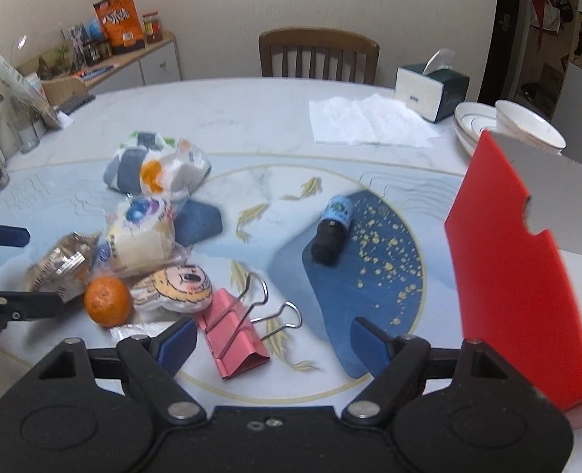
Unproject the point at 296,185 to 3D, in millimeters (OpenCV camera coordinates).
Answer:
(5, -53, 312)

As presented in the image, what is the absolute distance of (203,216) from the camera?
0.280m

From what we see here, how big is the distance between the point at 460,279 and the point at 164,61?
3.940 feet

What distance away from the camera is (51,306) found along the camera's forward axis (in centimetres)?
15.7

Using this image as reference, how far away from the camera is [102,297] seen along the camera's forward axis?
18.1cm

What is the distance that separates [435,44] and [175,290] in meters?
1.268

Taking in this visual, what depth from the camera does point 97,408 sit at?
0.045 meters

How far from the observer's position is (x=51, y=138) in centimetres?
44.8

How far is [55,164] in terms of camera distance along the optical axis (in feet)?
1.214

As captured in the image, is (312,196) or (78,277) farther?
(312,196)

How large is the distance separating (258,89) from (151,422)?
56.2 cm

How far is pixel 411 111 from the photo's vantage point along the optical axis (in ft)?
1.465

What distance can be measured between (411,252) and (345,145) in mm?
178

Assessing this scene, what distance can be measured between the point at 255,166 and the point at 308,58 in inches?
37.57

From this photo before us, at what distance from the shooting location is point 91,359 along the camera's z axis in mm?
68

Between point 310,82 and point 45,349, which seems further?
point 310,82

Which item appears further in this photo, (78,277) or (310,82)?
(310,82)

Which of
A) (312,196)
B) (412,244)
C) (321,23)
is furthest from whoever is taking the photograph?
(321,23)

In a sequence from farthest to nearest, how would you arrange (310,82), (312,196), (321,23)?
(321,23) > (310,82) > (312,196)

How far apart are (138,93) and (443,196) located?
2.036 ft

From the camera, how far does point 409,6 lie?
0.839 m

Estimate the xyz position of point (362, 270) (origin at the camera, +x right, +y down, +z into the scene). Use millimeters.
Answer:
(57, 27, 238)

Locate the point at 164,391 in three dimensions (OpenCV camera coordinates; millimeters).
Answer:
(-28, 35, 58)
